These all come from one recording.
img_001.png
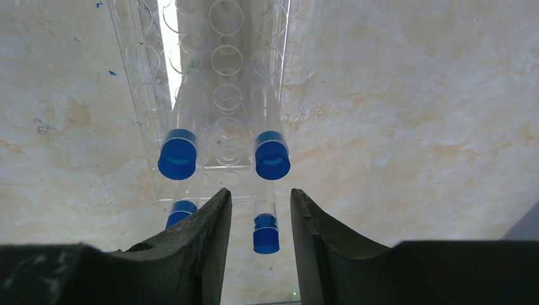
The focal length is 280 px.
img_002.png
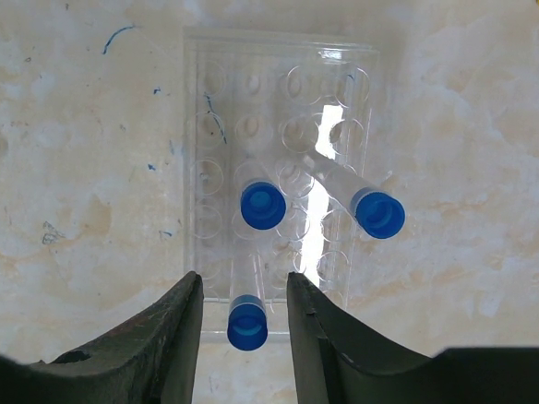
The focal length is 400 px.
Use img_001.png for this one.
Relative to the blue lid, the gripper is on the right.
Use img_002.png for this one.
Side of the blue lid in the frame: right.
